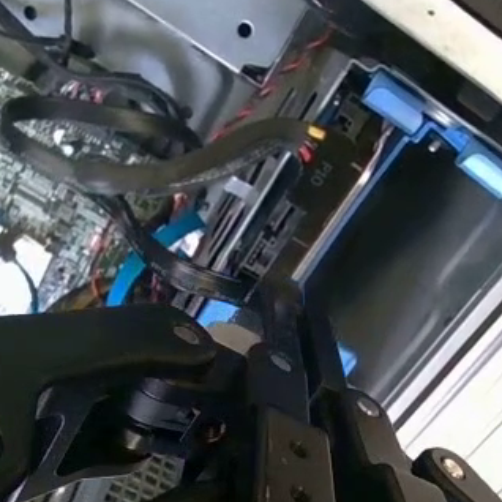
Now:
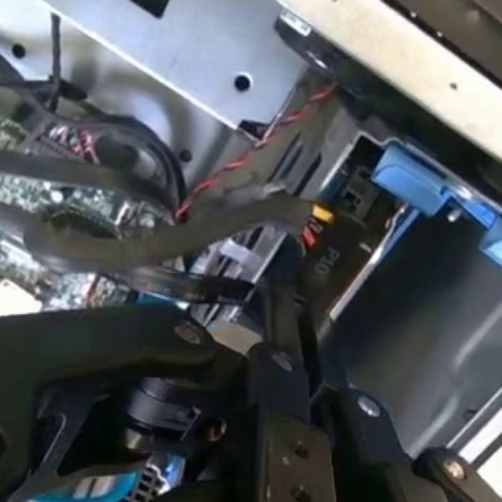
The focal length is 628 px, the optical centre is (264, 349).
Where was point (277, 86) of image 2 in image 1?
[276, 34]
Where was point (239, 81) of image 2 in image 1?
[241, 28]
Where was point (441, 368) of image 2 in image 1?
[425, 291]
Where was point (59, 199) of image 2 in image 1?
[70, 153]
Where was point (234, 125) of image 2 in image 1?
[237, 69]
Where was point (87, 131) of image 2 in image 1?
[96, 87]
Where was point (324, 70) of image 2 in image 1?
[320, 10]
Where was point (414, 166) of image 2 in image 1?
[398, 90]
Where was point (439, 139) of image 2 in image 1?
[419, 67]
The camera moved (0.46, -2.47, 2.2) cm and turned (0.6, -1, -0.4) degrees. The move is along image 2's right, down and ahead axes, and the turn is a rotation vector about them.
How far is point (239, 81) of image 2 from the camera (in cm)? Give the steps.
Same point in image 1: (241, 28)
Lens distortion: small
Corrected for the turn = (241, 28) rotated by (-0.6, 1, 0.4) degrees = (254, 36)
Parallax in y = 36 - 81 = -45 px
Pixels from centre = 36 - 349 = -313 px
Depth = (focal length × move down - pixels from centre × move ahead) / parallax = (628 × (-2.47) - (-313) × 2.2) / (-45) = (-1551.16 - (-688.6)) / (-45) = -862.56 / (-45) = 19.2 cm
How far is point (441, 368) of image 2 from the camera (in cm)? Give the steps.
Same point in image 1: (425, 291)
Lens distortion: small
Corrected for the turn = (425, 291) rotated by (-0.6, 1, 0.4) degrees = (437, 299)
Parallax in y = 299 - 368 = -69 px
Pixels from centre = 299 - 349 = -50 px
Depth = (focal length × move down - pixels from centre × move ahead) / parallax = (628 × (-2.47) - (-50) × 2.2) / (-69) = (-1551.16 - (-110)) / (-69) = -1441.16 / (-69) = 20.9 cm
